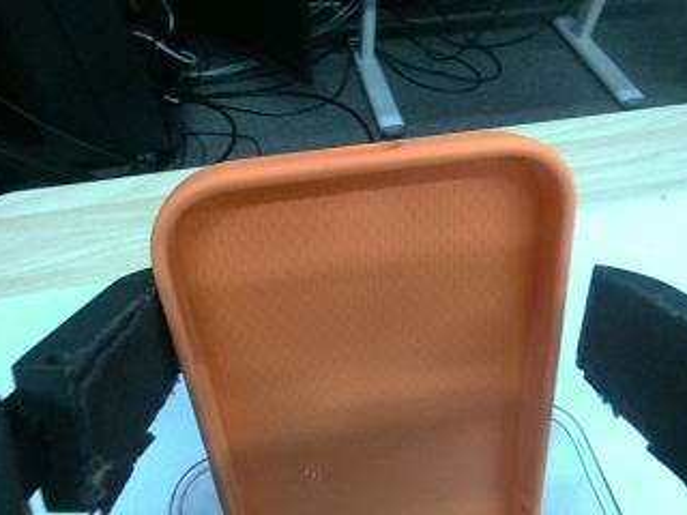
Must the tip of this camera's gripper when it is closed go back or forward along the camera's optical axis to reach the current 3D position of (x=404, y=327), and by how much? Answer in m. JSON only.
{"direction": "back", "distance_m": 0.025}

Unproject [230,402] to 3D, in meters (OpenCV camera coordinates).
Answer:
(-0.022, 0.028, 0.090)

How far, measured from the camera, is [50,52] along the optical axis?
3.118ft

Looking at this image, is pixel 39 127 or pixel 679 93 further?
pixel 679 93

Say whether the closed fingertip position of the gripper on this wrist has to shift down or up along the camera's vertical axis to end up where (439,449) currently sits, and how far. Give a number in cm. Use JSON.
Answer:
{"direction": "down", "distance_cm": 3.6}

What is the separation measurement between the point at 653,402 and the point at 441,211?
46 millimetres

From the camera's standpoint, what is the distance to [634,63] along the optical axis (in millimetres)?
1475

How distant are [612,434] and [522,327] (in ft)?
0.416

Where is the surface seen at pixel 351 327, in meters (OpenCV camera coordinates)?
(0.001, 0.013, 0.086)

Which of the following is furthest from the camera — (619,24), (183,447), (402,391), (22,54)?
(619,24)

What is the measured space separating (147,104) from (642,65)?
1485 mm

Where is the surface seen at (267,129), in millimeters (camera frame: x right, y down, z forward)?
(-216, -361, 1312)

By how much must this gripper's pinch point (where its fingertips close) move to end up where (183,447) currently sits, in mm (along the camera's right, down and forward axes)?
(-72, 67, 66)

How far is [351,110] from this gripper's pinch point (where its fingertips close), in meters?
1.323

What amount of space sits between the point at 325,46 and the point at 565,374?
5.145ft

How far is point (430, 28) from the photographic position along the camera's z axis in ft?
5.265

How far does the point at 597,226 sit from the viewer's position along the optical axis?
9.61 inches

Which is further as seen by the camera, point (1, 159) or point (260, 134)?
point (260, 134)

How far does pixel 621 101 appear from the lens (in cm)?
135.6

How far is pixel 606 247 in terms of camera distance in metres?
0.236

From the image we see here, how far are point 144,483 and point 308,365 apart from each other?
0.406 feet

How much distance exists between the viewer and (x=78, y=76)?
996 mm

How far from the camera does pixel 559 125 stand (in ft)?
1.076

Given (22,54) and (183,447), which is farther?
(22,54)

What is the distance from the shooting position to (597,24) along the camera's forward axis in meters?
1.613

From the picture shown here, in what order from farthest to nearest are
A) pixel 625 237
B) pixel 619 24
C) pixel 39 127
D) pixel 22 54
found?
pixel 619 24 > pixel 39 127 > pixel 22 54 > pixel 625 237

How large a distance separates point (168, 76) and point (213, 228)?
1.271 meters
